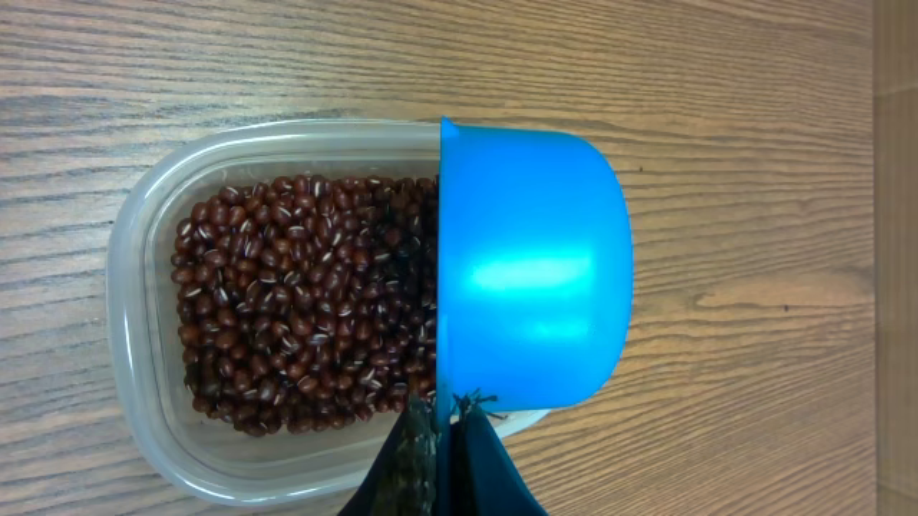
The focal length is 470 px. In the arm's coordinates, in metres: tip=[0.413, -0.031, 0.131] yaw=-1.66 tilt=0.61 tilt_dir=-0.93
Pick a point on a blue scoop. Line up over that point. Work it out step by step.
Blue scoop: at (532, 265)
Spot straight below the gripper: (351, 344)
Error right in the picture ≈ 0.020 m
Error up in the picture ≈ 0.032 m
Picture right, in the arm's axes = (cos(yaw), sin(yaw)) = (cos(-1.66), sin(-1.66)) = (-0.089, -0.996)
Picture up, in the arm's axes = (-sin(yaw), cos(yaw)) = (0.996, -0.089)
Move = error right × picture right + error up × picture up = 0.020 × (-0.089, -0.996) + 0.032 × (0.996, -0.089) = (0.030, -0.023) m
New position = tip + move = (0.413, -0.031) + (0.030, -0.023) = (0.443, -0.054) m
Length of the move = √(0.030² + (-0.023)²) = 0.038 m
Already lined up (within 0.02 m)? 0.038 ≥ 0.02, so no
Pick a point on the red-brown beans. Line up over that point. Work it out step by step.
Red-brown beans: at (294, 308)
Spot straight below the gripper: (351, 344)
Error right in the picture ≈ -0.018 m
Error up in the picture ≈ 0.013 m
Picture right, in the arm's axes = (cos(yaw), sin(yaw)) = (cos(-1.66), sin(-1.66)) = (-0.089, -0.996)
Picture up, in the arm's axes = (-sin(yaw), cos(yaw)) = (0.996, -0.089)
Move = error right × picture right + error up × picture up = -0.018 × (-0.089, -0.996) + 0.013 × (0.996, -0.089) = (0.015, 0.017) m
New position = tip + move = (0.413, -0.031) + (0.015, 0.017) = (0.428, -0.014) m
Length of the move = √(0.015² + 0.017²) = 0.023 m
Already lined up (within 0.02 m)? 0.023 ≥ 0.02, so no
